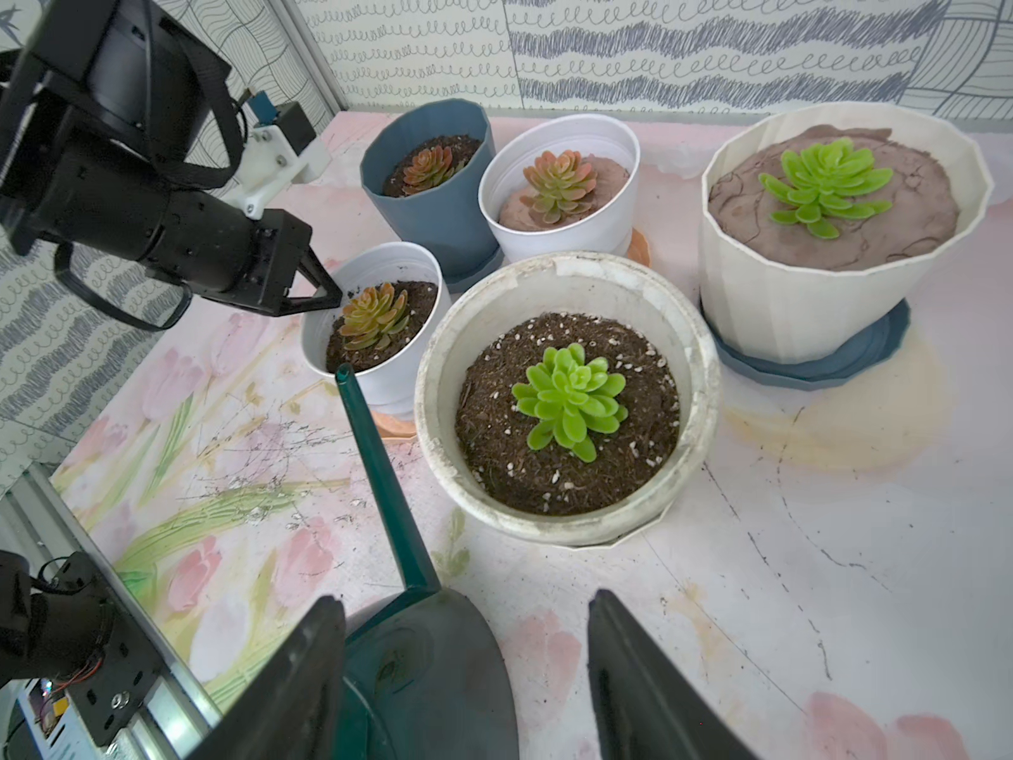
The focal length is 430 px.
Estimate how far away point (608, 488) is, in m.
0.239
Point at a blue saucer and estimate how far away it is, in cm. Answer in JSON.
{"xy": [873, 344], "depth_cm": 30.8}
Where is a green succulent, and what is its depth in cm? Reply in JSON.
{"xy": [569, 394], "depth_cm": 23.9}
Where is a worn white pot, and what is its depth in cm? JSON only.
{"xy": [599, 283], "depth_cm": 27.2}
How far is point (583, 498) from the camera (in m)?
0.240
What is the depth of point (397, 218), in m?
0.412
